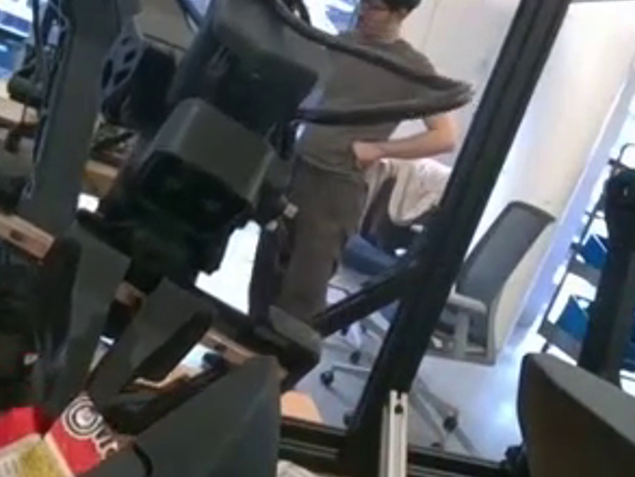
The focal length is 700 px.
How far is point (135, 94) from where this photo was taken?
38.0 centimetres

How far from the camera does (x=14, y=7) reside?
3.925m

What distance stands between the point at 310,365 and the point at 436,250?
0.372m

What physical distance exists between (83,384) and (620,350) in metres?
0.604

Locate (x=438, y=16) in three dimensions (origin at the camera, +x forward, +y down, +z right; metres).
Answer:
(4.400, -1.381, 0.759)

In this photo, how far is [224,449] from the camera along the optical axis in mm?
72

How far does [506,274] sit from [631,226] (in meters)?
2.339

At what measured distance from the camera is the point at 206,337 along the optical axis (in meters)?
0.332

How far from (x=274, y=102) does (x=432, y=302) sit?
1.321ft

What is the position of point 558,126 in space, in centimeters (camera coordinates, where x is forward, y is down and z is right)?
(430.7, -68.8, 148.8)

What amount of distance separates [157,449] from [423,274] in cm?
63.1

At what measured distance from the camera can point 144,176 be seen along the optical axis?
0.302 metres

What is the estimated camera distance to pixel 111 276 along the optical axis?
300 mm

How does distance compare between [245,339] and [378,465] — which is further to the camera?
[378,465]

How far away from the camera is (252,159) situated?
0.308m

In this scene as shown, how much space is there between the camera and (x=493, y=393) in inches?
140.29

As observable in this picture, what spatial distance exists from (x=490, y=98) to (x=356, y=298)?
233 millimetres

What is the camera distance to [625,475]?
2.88 inches

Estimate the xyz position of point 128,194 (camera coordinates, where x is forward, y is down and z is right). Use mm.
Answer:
(311, -19, -82)
